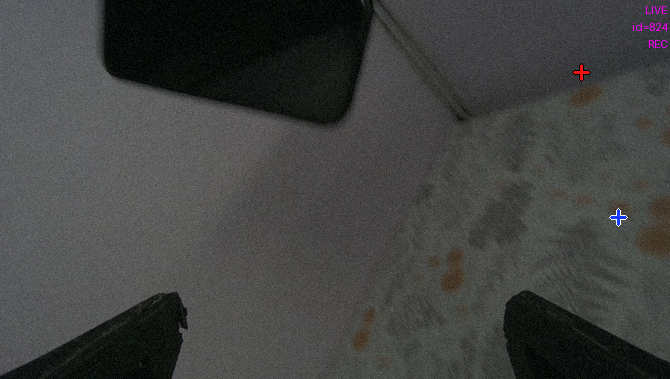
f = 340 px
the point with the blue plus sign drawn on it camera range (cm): 38
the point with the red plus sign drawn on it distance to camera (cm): 59
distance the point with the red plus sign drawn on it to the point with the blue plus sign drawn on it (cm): 33
